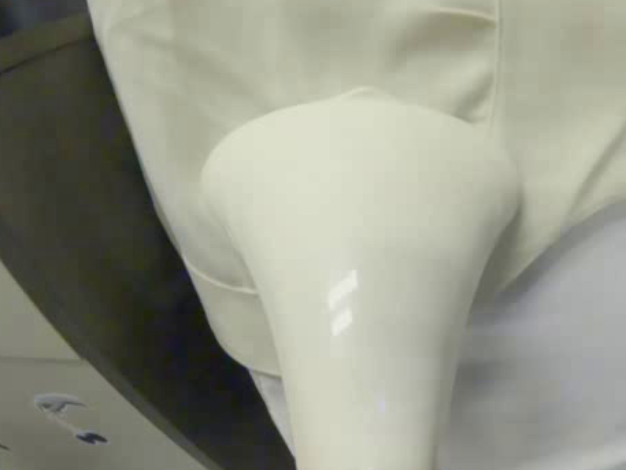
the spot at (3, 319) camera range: 20 cm
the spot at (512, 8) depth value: 14 cm
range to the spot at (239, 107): 17 cm
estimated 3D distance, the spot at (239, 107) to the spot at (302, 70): 3 cm
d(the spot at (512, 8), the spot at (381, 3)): 5 cm
